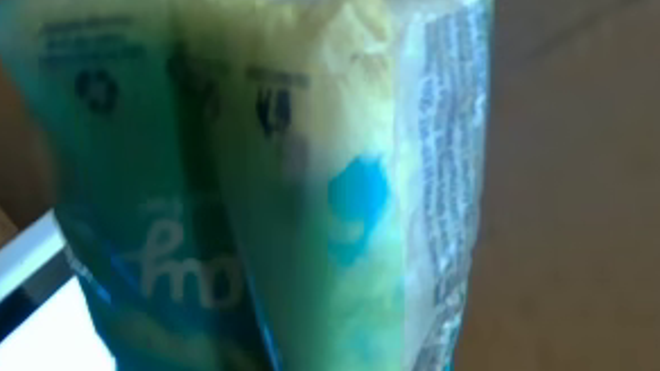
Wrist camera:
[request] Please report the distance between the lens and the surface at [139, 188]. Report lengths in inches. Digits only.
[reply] 3.2
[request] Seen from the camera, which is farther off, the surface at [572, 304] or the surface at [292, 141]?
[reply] surface at [572, 304]
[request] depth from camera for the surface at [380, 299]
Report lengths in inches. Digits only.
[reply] 3.0
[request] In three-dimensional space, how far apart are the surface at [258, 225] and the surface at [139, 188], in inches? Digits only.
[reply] 0.6
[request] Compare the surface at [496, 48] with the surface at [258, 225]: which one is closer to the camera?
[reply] surface at [258, 225]
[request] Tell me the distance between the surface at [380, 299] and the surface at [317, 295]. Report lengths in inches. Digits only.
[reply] 0.3
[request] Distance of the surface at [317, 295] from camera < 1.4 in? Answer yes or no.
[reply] No.
